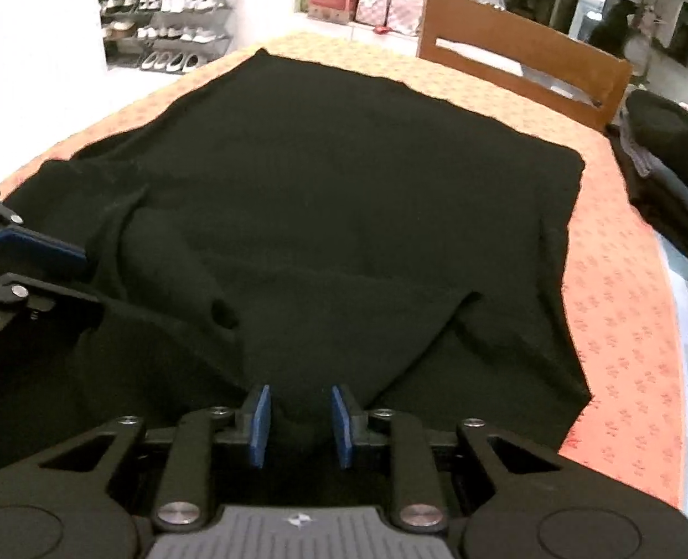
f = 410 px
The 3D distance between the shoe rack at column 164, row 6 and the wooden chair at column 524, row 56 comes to 2397 mm.
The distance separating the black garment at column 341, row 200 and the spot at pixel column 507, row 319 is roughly 146 mm.
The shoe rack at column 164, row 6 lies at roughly 2018 mm from the camera.
